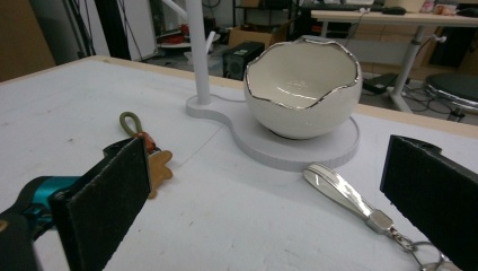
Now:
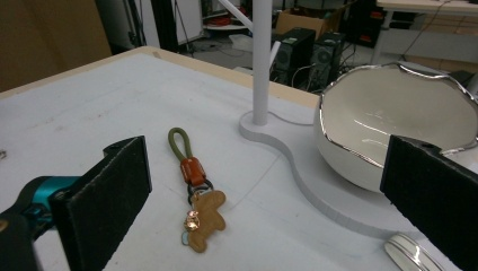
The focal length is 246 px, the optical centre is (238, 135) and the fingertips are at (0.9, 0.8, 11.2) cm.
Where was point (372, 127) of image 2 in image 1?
[292, 92]
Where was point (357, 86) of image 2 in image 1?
[278, 60]
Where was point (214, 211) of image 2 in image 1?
[163, 166]
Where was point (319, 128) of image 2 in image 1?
[246, 89]
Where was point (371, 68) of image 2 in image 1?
[285, 44]
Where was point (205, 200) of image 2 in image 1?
[154, 159]
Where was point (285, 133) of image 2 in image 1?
[226, 108]
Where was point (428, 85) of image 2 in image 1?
[323, 50]
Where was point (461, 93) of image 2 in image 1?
[344, 53]
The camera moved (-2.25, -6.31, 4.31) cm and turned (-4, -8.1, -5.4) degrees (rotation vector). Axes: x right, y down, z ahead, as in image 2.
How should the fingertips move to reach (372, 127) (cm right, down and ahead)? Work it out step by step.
Match in image 1: (292, 92)
Lens distortion: small
With the camera's turn undone = (292, 92) rotated by (4, 8.1, 5.4) degrees = (336, 79)
Disparity in y = 79 - 127 = -48 px
Pixels from centre = 79 - 135 = -56 px
Depth = (focal length · move down - pixels from centre · move ahead) / disparity = (246 · (-6.31) - (-56) · 4.31) / (-48) = (-1552.26 - (-241.36)) / (-48) = -1310.9 / (-48) = 27.3 cm
Right of the camera ≈ 15.0 cm
Down from the camera ≈ -1.0 cm
From the fingertips = (right, down, depth) - fingertips = (15.0, -1.0, 27.3) - (0.9, 0.8, 11.2) = (14.1, -1.8, 16.1) cm
Between the fingers? no
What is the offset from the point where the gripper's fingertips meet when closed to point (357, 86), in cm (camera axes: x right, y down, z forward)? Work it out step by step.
Match in image 1: (278, 60)
Lens distortion: small
With the camera's turn undone = (278, 60) rotated by (4, 8.1, 5.4) degrees = (324, 44)
Disparity in y = 44 - 86 = -42 px
Pixels from centre = 44 - 135 = -91 px
Depth = (focal length · move down - pixels from centre · move ahead) / disparity = (246 · (-6.31) - (-91) · 4.31) / (-42) = (-1552.26 - (-392.21)) / (-42) = -1160.05 / (-42) = 27.6 cm
Right of the camera ≈ 13.5 cm
Down from the camera ≈ -5.6 cm
From the fingertips = (right, down, depth) - fingertips = (13.5, -5.6, 27.6) - (0.9, 0.8, 11.2) = (12.6, -6.4, 16.4) cm
Between the fingers? no
